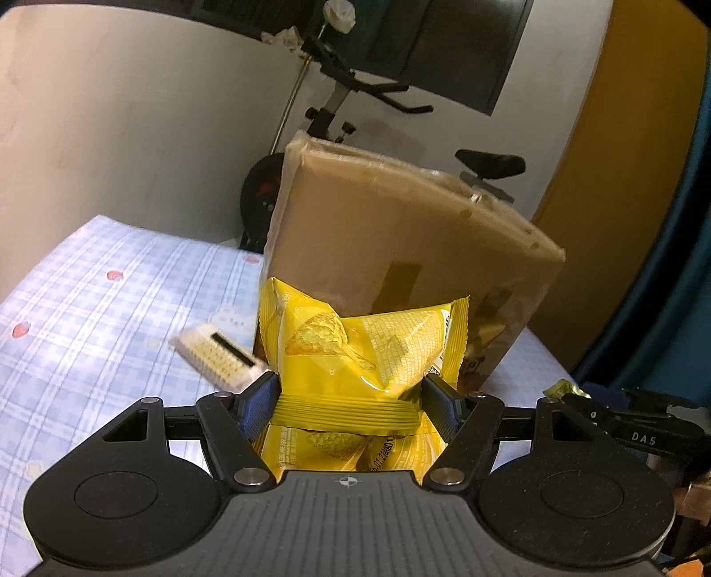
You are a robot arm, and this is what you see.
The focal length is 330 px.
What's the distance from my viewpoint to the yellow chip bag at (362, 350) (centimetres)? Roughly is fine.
~14 centimetres
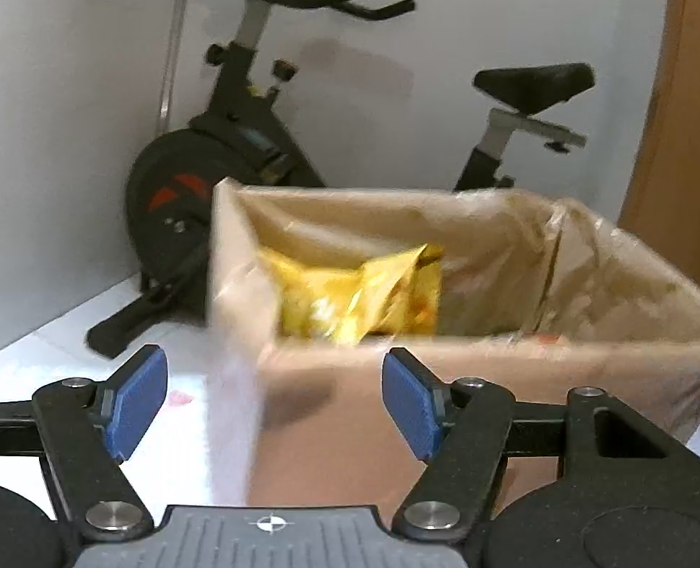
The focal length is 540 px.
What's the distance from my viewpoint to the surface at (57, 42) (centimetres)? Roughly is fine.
~100 centimetres
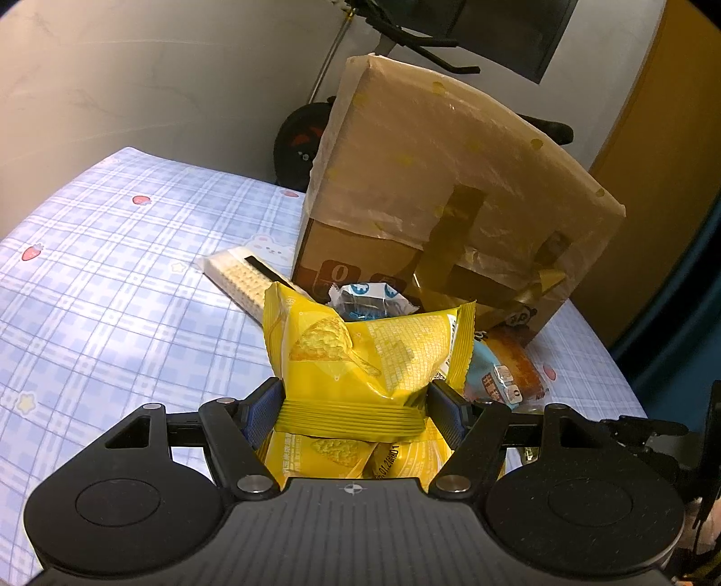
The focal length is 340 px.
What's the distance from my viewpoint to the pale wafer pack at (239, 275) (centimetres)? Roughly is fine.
~29 centimetres
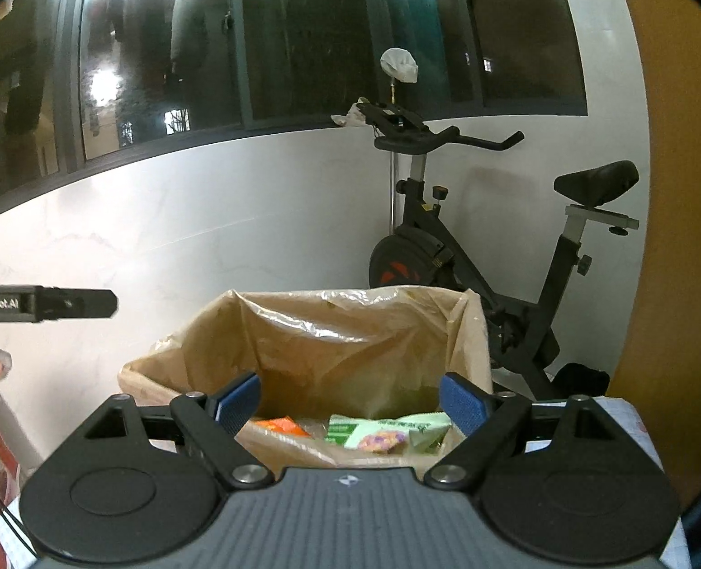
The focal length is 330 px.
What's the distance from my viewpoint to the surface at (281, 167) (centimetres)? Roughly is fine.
~123 centimetres
